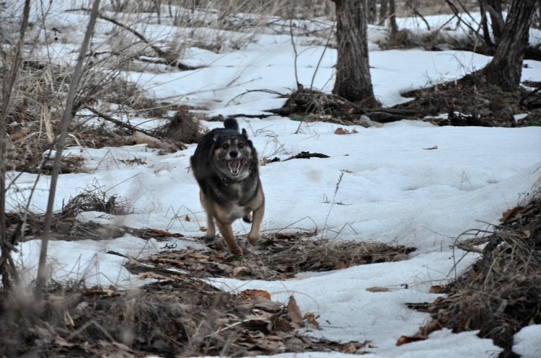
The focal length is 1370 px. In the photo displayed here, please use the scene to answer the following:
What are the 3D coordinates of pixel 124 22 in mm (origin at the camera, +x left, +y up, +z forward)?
(1858, 1991, 17484)

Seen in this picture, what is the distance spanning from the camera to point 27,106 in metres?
16.4

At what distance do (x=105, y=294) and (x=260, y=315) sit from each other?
3.04ft

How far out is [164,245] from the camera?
36.9 feet

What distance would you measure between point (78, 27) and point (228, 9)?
3.76 metres

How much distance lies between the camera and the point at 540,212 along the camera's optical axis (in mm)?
9523

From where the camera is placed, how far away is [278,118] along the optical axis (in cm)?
2106

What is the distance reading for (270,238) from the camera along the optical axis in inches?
485

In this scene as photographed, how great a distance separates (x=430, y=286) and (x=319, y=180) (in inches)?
237

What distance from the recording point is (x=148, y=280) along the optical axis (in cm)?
850

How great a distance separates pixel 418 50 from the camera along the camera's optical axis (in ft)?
96.9

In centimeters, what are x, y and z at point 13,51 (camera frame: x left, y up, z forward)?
(247, 122, 1319)

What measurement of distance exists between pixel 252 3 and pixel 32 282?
14.0m

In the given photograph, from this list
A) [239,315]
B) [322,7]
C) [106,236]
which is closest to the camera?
[106,236]

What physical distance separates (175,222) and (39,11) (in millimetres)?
10426

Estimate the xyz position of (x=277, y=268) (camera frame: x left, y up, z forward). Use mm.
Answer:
(-53, -690, 10609)

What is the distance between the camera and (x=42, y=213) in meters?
12.1

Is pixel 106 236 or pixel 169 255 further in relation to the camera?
pixel 169 255

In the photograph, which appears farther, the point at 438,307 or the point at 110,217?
the point at 110,217

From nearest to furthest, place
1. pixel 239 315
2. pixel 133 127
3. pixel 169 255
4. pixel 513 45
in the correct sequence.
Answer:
pixel 239 315 → pixel 169 255 → pixel 133 127 → pixel 513 45

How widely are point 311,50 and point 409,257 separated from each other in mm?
19625

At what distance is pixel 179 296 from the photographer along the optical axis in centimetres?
789

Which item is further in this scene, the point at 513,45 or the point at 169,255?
the point at 513,45
